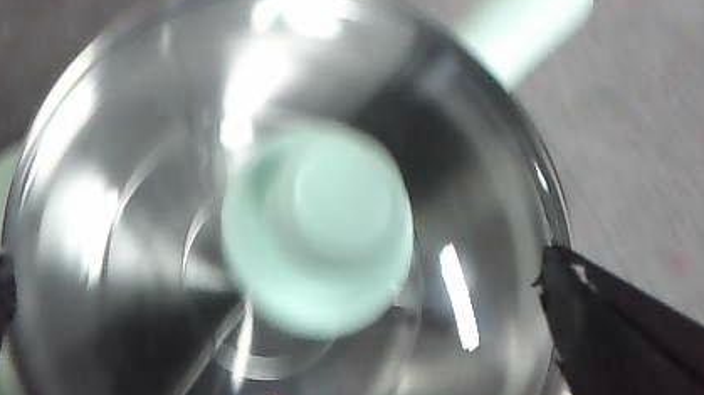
**Question:** How much approach distance remains between the fingertips and the lid at x=219, y=358, in centimeters?
**Answer:** about 8.2 cm

**Question:** How far up or down in the gripper frame must the TCP shift to be aligned with the lid at x=219, y=358, in centimeters?
**Answer:** down 8.6 cm

**Question:** In this picture, the lid at x=219, y=358 is left of the gripper or right?
**Answer:** left

